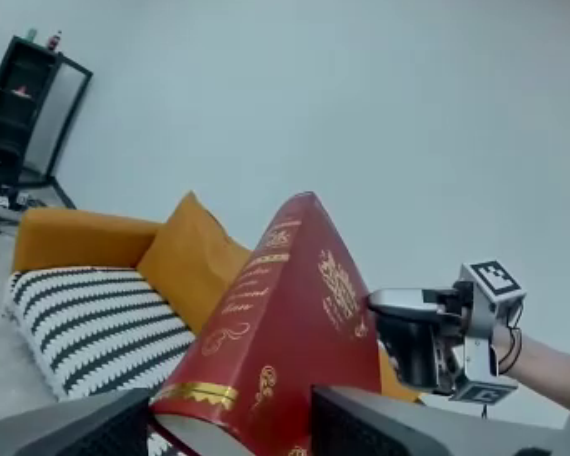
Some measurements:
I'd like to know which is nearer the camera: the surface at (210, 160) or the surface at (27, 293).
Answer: Pretty sure it's the surface at (27, 293).
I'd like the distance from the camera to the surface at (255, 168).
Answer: Somewhere near 1012 millimeters.
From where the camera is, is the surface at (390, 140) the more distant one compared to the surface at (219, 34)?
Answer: no
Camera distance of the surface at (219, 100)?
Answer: 1107 millimeters.
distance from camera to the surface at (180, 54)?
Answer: Roughly 1231 millimeters from the viewpoint.
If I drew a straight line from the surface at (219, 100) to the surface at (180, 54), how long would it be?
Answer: Just about 489 millimeters.
